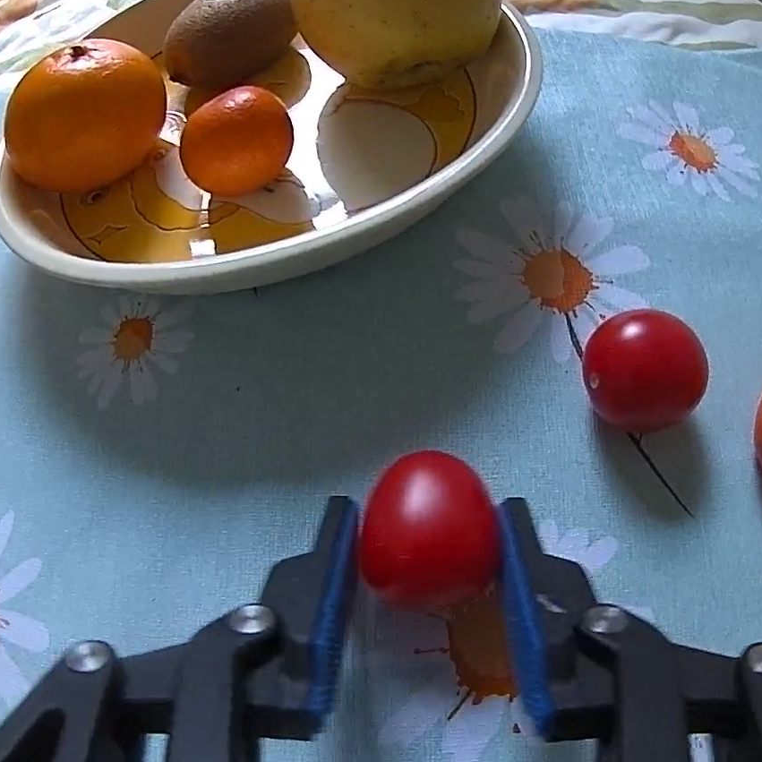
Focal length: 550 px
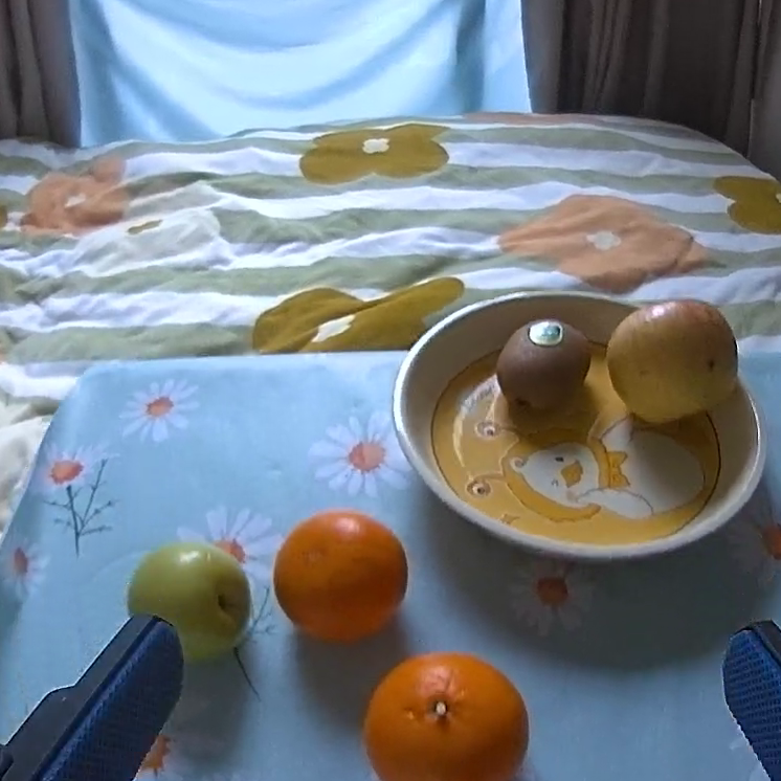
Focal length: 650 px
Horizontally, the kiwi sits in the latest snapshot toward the right.
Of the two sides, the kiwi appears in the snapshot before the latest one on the left.
